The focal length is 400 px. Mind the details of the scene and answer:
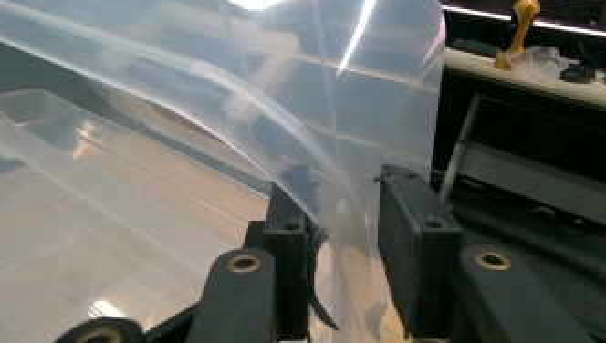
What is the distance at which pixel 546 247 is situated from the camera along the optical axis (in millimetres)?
1609

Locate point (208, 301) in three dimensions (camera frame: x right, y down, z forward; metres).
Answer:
(-0.015, 0.021, 0.064)

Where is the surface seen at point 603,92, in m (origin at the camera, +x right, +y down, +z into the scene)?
(0.778, -0.206, 0.999)

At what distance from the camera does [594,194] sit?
4.422ft

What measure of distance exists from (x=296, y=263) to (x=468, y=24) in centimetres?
156.7

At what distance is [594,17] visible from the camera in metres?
1.169

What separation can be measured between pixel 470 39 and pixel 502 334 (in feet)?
5.179

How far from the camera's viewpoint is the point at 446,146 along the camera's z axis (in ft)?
6.205

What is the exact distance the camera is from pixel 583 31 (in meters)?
1.193

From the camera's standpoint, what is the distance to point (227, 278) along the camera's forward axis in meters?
0.069

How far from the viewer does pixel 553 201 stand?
1436 millimetres

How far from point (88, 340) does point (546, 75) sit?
4.008 ft

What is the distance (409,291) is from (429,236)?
1.3 cm

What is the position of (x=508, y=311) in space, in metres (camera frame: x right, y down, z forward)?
(0.031, 0.021, 0.060)

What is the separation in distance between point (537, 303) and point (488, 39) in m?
1.555

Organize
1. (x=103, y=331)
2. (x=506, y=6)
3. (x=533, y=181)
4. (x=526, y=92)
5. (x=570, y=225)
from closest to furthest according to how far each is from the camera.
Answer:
(x=103, y=331)
(x=526, y=92)
(x=506, y=6)
(x=533, y=181)
(x=570, y=225)

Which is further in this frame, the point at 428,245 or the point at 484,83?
the point at 484,83

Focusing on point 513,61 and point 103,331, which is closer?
point 103,331

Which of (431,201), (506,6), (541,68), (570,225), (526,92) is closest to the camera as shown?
(431,201)

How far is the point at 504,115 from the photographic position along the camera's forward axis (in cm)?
165.0

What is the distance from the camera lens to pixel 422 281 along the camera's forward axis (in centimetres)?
7.7

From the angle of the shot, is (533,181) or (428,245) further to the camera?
(533,181)
